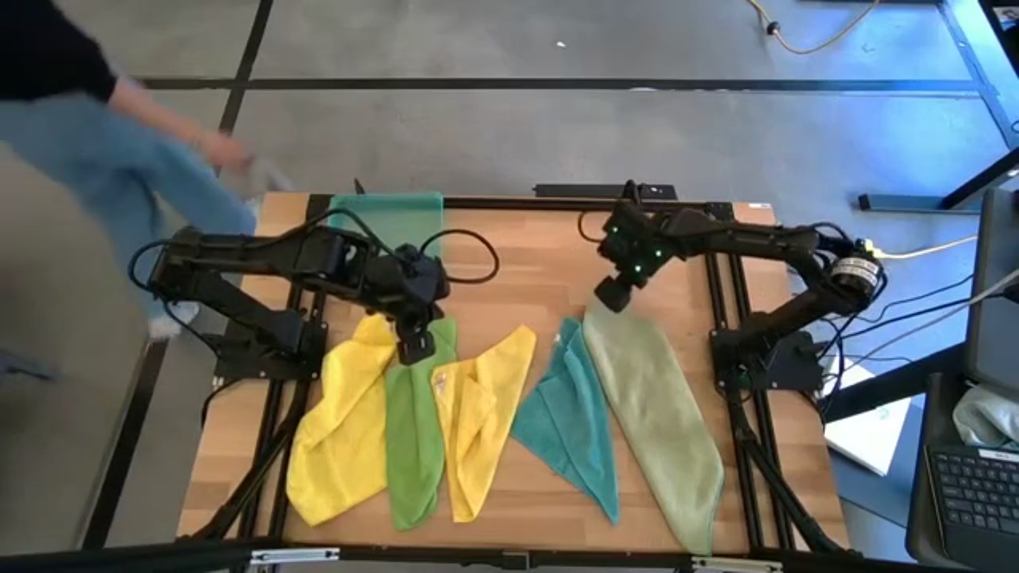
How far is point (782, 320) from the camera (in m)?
0.83
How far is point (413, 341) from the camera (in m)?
0.70
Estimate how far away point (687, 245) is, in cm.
80.7
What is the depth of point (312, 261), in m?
0.58
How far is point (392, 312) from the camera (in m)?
0.70
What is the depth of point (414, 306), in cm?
70.4
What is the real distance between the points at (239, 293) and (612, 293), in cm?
62.8
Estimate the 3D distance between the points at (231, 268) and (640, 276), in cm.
66.7
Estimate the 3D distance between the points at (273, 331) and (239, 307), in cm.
9.3
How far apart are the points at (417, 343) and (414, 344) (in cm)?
0.6
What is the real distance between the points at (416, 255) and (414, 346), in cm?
14.4
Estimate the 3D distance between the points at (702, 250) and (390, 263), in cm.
49.6
